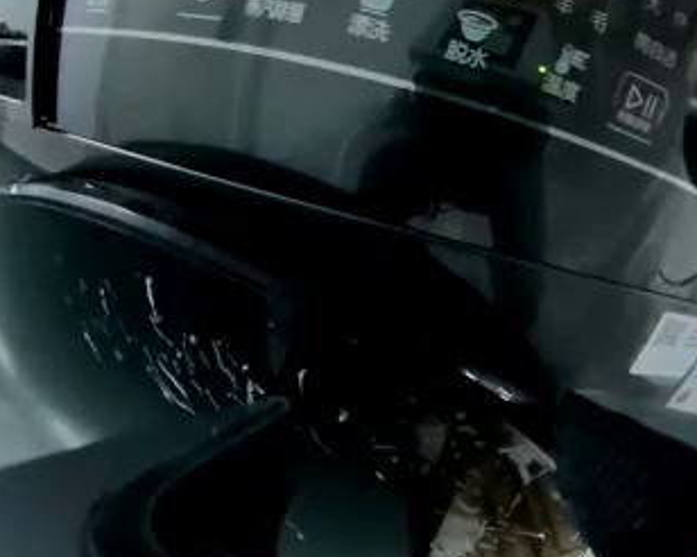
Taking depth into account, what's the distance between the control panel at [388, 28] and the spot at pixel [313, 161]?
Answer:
Around 4.6 centimeters
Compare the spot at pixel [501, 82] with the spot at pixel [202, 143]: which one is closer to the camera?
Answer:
The spot at pixel [501, 82]
